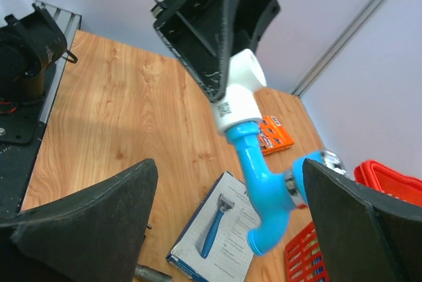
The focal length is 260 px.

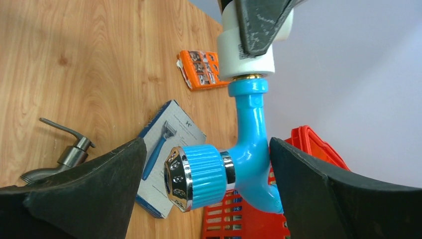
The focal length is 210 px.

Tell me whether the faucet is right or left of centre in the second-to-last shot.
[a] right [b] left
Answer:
[a] right
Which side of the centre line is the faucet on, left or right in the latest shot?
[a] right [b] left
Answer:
[b] left
